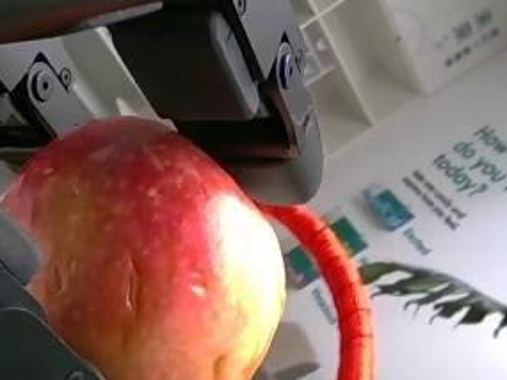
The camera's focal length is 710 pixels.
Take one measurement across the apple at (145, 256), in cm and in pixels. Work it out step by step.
Actual size ~ 6.5 cm
Endpoints: (49, 145), (250, 378)
Size in the image = sqrt((250 - 49)**2 + (378 - 145)**2) = 308 px
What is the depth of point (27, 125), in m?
0.170
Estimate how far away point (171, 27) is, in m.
0.126
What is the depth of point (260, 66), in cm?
13.2
